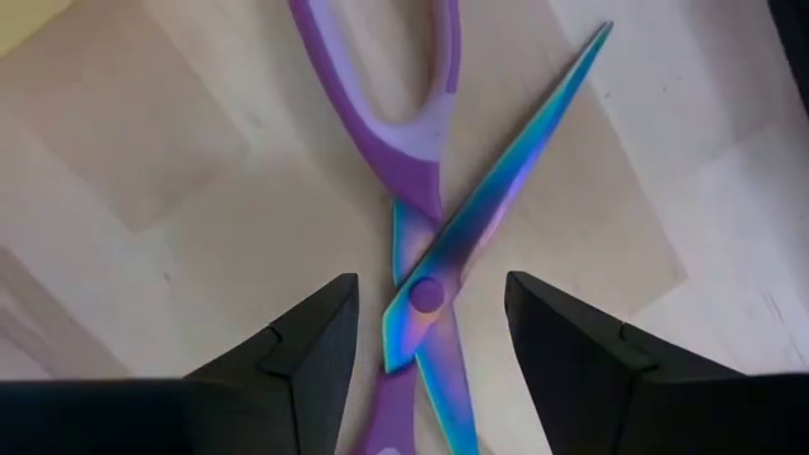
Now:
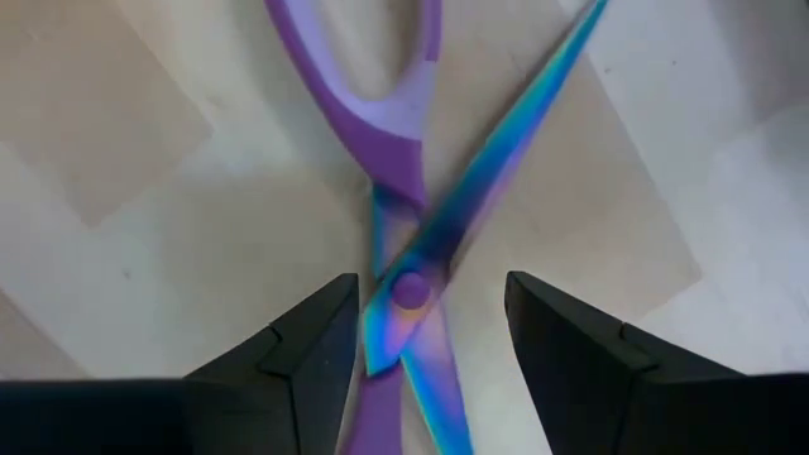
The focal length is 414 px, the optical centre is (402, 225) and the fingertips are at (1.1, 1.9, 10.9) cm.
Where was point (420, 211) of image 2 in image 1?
[436, 225]
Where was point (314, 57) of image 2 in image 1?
[341, 80]
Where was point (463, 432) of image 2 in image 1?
[470, 425]
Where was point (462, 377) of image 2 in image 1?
[470, 371]
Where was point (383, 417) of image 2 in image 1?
[399, 408]
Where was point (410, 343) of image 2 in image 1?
[424, 342]
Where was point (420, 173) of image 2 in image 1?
[437, 191]
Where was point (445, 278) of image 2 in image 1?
[458, 285]
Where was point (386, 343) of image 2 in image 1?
[403, 342]
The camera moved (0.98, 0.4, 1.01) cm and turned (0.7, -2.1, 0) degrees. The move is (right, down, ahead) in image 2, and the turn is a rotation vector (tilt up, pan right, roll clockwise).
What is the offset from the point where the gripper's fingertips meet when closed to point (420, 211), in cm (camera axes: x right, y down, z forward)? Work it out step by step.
In image 1: (436, 225)
Lens distortion: small
Without the rotation = (436, 225) rotated by (-0.7, 2.1, 0) degrees = (451, 230)
Disparity in x = 451 - 420 = 31 px
Pixels from centre = 451 - 402 = 49 px
Depth = (focal length × move right - pixels from centre × move ahead) / disparity = (414 × 0.98 - 49 × 1.01) / 31 = (405.72 - 49.49) / 31 = 356.23 / 31 = 11.5 cm
Right of the camera = (x - centre x) × depth / focal length = (420 - 402) × 11.5 / 414 = 0.5 cm
Down from the camera = (y - centre y) × depth / focal length = (211 - 225) × 11.5 / 414 = -0.4 cm
From the fingertips = (right, down, depth) - fingertips = (0.5, -0.4, 11.5) - (1.1, 1.9, 10.9) = (-0.6, -2.3, 0.6) cm
Would closing now pinch that exact spot? no
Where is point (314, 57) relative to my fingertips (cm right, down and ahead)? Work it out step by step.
In image 1: (341, 80)
Lens distortion: small
Without the rotation = (341, 80) rotated by (-0.7, 2.1, 0) degrees = (357, 86)
Disparity in x = 357 - 314 = 43 px
Pixels from centre = 357 - 402 = -45 px
Depth = (focal length × move right - pixels from centre × move ahead) / disparity = (414 × 0.98 - (-45) × 1.01) / 43 = (405.72 - (-45.45)) / 43 = 451.17 / 43 = 10.5 cm
Right of the camera = (x - centre x) × depth / focal length = (314 - 402) × 10.5 / 414 = -2.2 cm
Down from the camera = (y - centre y) × depth / focal length = (57 - 225) × 10.5 / 414 = -4.3 cm
From the fingertips = (right, down, depth) - fingertips = (-2.2, -4.3, 10.5) - (1.1, 1.9, 10.9) = (-3.3, -6.2, -0.4) cm
Would closing now pinch that exact spot? no
